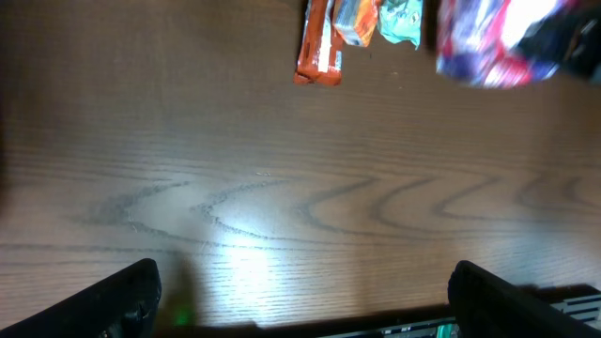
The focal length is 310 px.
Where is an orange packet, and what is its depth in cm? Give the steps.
Pixel: (320, 56)
Edges: (302, 41), (342, 43)
Span in pixels = sqrt((342 - 302)^2 + (43 - 41)^2) = 40 px
Actual span ≈ 4.0 cm
Distance from the camera = focal length * actual span / span in pixels = 310 * 4.0 / 40 = 31.0 cm
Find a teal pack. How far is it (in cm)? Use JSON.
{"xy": [399, 22], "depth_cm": 30.0}
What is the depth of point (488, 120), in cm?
40.5
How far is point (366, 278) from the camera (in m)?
0.417
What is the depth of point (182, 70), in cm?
30.4
